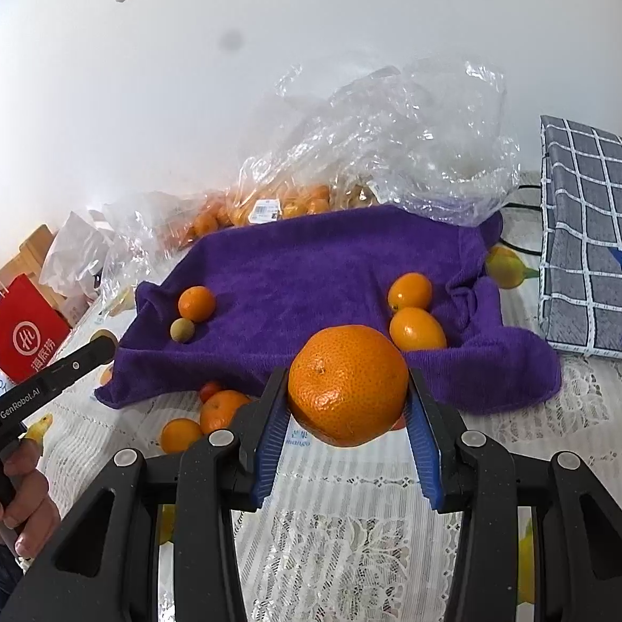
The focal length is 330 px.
[request] the orange at (348, 378), width
Options: 3.9 cm | 5.6 cm
[reply] 3.9 cm
[request] What's the distance between the purple towel at (286, 280) and the orange at (348, 378)?
Options: 50.8 cm | 35.7 cm | 25.2 cm
[reply] 25.2 cm
